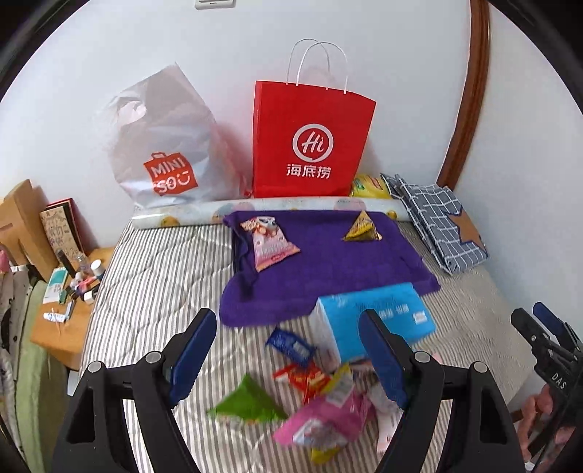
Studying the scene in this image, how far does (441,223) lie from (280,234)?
0.440 m

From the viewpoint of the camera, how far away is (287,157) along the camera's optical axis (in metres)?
0.425

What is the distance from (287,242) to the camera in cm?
37.7

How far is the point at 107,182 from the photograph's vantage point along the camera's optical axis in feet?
1.460

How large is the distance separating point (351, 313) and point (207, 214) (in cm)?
30.9

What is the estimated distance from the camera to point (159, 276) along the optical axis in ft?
1.061

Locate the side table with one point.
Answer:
(61, 337)

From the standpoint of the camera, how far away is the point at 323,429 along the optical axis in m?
0.152

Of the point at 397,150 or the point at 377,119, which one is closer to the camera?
the point at 377,119

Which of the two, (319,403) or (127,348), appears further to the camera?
(127,348)

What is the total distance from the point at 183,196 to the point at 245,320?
0.271 m

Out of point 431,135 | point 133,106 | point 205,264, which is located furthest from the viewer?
point 431,135

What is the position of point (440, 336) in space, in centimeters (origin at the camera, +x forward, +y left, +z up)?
(29.4, -25.7, -14.0)

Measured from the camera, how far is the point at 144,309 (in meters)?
0.275

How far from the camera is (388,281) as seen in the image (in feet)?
1.196

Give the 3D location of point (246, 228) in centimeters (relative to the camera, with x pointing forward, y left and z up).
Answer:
(36.7, 6.8, 4.1)

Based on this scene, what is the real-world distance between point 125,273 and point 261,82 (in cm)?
41.2

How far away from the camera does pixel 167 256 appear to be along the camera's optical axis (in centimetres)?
35.3
